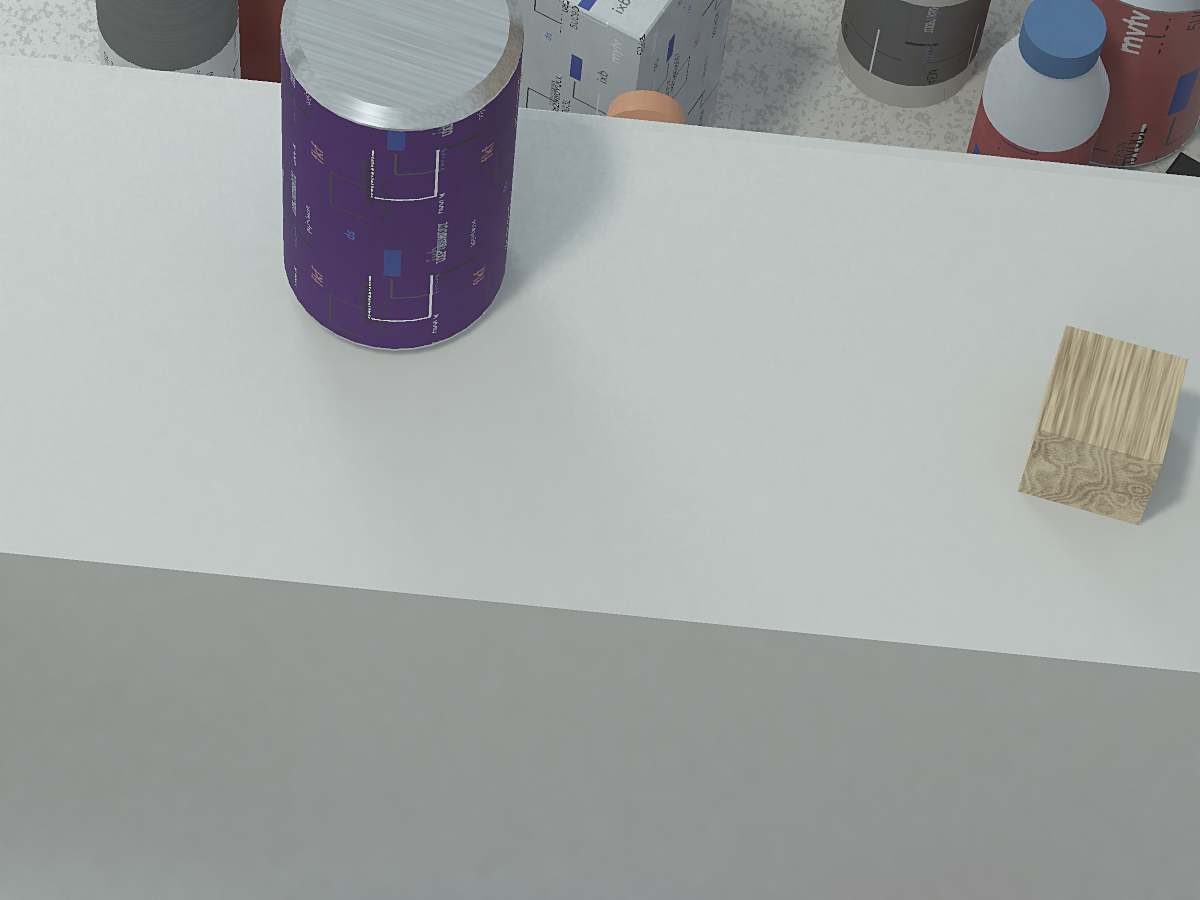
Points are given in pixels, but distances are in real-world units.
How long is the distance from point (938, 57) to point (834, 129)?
5.1 cm

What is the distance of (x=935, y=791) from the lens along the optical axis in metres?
1.175

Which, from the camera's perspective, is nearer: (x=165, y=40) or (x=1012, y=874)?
(x=1012, y=874)

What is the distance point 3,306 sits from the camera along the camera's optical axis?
3.701 ft

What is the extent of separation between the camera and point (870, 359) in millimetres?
1138

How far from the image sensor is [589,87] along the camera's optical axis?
132.7cm

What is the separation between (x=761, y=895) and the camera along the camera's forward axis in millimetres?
1253

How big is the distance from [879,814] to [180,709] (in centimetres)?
21.9

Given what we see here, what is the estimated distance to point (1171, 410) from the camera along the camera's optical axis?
1.093 metres

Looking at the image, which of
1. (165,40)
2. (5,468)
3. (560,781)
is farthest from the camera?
(165,40)

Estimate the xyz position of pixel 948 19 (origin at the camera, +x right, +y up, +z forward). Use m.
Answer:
(0.133, 0.164, 1.461)

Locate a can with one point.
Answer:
[398,162]

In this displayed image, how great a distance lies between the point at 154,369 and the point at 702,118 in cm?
36.0

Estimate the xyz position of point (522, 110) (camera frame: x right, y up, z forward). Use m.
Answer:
(-0.024, 0.105, 1.187)

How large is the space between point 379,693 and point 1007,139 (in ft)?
1.299

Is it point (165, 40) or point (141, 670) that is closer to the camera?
point (141, 670)

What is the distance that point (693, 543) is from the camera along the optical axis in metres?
1.103

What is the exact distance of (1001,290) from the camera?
115.3cm
